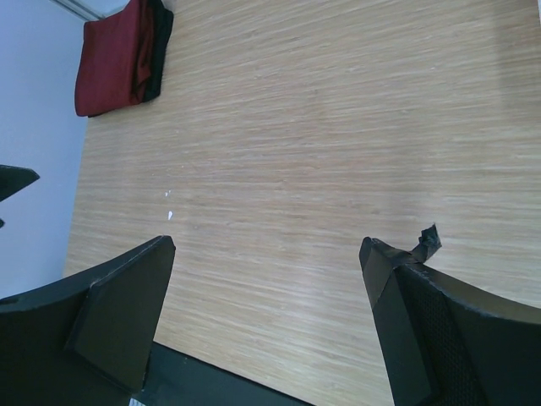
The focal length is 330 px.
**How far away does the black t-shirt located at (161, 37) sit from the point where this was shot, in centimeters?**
65.6 centimeters

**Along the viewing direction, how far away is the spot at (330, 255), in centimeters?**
42.5 centimeters

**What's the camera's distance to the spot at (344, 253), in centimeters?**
41.6 centimeters

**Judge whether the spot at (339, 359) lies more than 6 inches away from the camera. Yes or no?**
yes

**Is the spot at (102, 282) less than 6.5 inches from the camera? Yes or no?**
yes

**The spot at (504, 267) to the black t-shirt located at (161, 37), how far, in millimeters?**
685 millimeters

